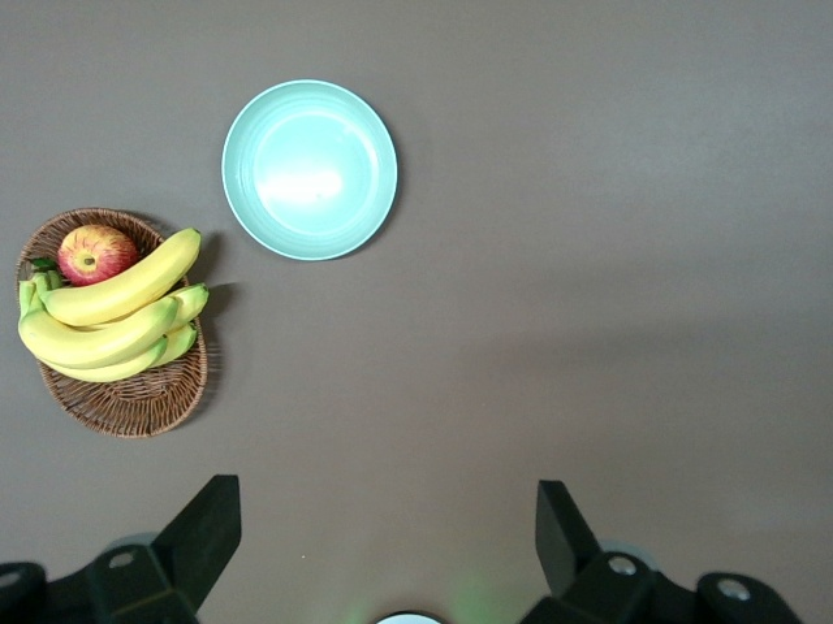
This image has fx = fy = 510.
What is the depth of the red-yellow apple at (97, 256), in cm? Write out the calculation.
Real span ≈ 6.1 cm
Edges: (83, 225), (106, 277)
Apparent span = √((106 - 83)² + (277 - 225)²) = 57 px
Depth = focal length × real span / apparent span = 510 × 6.1 / 57 = 54.6 cm
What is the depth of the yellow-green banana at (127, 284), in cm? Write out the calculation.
Real span ≈ 16.0 cm
Edges: (56, 318), (199, 252)
Apparent span = √((199 - 56)² + (318 - 252)²) = 157 px
Depth = focal length × real span / apparent span = 510 × 16.0 / 157 = 52.0 cm
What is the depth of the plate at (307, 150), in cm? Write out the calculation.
Real span ≈ 19.7 cm
Edges: (309, 79), (309, 259)
Apparent span = 259 - 79 = 180 px
Depth = focal length × real span / apparent span = 510 × 19.7 / 180 = 55.8 cm
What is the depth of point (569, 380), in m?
0.64
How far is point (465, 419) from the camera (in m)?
0.65
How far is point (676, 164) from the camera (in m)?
0.59
